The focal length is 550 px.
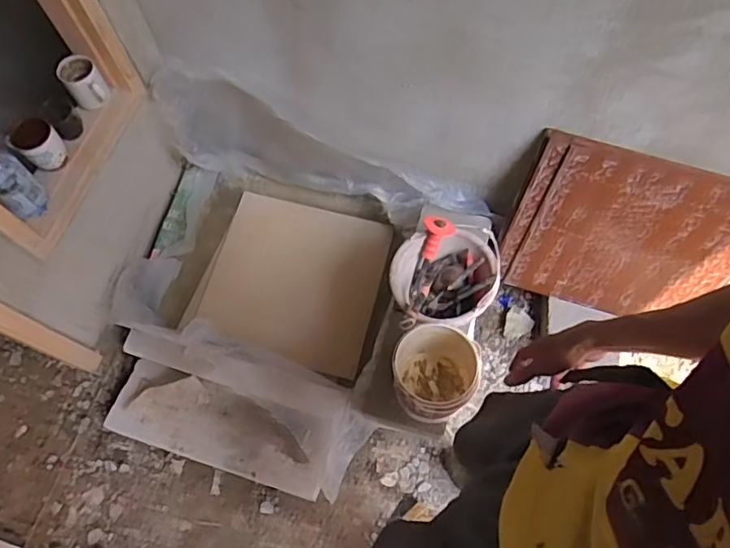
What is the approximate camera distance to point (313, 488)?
1.446 meters

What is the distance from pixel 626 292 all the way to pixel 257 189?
3.965ft

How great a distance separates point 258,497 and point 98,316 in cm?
66.6

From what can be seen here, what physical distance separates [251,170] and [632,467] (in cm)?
161.1

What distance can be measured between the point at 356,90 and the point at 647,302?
3.302 ft

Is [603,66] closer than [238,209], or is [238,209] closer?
[603,66]

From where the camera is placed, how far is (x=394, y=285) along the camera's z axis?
135.4cm

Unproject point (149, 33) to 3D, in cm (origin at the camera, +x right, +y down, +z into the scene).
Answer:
(-52.7, -58.9, 135.1)

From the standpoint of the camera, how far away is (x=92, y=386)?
65.68 inches

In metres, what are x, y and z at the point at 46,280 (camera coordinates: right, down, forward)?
(-0.735, 0.016, 1.274)

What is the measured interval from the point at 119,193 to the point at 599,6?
1.199m

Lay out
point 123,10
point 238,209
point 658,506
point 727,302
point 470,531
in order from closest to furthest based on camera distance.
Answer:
point 658,506 < point 727,302 < point 470,531 < point 123,10 < point 238,209

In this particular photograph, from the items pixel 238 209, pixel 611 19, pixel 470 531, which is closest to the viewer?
pixel 470 531

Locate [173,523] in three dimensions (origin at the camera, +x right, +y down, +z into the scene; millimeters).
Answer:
(-532, 692, 1532)

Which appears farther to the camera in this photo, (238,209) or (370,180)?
(238,209)

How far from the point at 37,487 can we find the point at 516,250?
4.933 feet

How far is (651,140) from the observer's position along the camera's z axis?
1212 millimetres

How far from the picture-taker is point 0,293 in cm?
115.2

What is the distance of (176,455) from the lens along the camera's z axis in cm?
158.7

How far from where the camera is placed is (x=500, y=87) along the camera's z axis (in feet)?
4.069

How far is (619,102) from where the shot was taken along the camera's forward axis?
1.158 meters

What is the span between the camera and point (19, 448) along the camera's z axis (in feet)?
5.207

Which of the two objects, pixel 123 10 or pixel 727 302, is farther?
pixel 123 10
